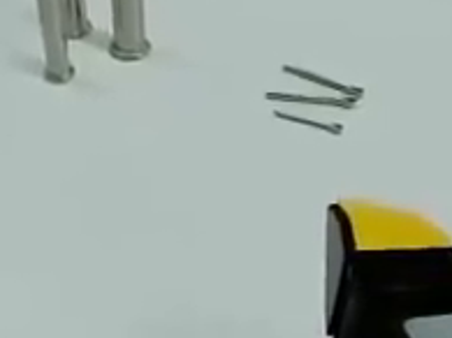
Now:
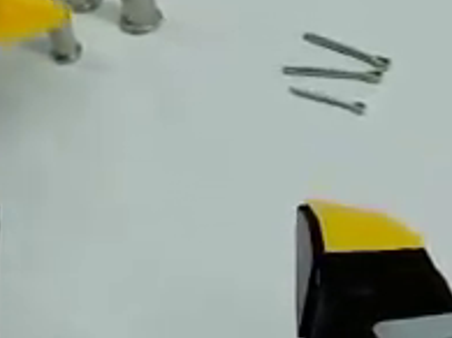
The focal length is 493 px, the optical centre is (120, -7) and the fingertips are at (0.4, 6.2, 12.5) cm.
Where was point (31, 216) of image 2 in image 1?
[17, 223]
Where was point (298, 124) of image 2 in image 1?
[281, 143]
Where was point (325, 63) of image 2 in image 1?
[304, 91]
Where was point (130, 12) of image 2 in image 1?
[121, 40]
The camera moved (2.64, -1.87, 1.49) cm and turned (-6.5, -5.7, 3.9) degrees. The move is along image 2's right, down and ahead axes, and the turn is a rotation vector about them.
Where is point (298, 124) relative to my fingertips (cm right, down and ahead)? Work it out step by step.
In image 1: (281, 143)
Lens distortion: noticeable, but triangulation still works here
Corrected for the turn = (281, 143) rotated by (6.5, 5.7, -3.9) degrees = (340, 75)
Disparity in y = 75 - 124 = -49 px
Pixels from centre = 75 - (-7) = 82 px
Depth = (focal length * move down - pixels from centre * move ahead) / disparity = (493 * (-1.87) - 82 * 1.49) / (-49) = (-921.91 - 122.18) / (-49) = -1044.09 / (-49) = 21.3 cm
Right of the camera: about 8.3 cm
Down from the camera: about 6.1 cm
Offset = (right, down, depth) - fingertips = (8.3, 6.1, 21.3) - (0.4, 6.2, 12.5) = (7.9, -0.1, 8.8) cm
Between the fingers? no
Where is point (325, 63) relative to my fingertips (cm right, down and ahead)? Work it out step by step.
In image 1: (304, 91)
Lens distortion: noticeable, but triangulation still works here
Corrected for the turn = (304, 91) rotated by (6.5, 5.7, -3.9) degrees = (364, 22)
Disparity in y = 22 - 63 = -41 px
Pixels from centre = 22 - (-7) = 29 px
Depth = (focal length * move down - pixels from centre * move ahead) / disparity = (493 * (-1.87) - 29 * 1.49) / (-41) = (-921.91 - 43.21) / (-41) = -965.12 / (-41) = 23.5 cm
Right of the camera: about 10.5 cm
Down from the camera: about 3.6 cm
Offset = (right, down, depth) - fingertips = (10.5, 3.6, 23.5) - (0.4, 6.2, 12.5) = (10.1, -2.6, 11.0) cm
Between the fingers? no
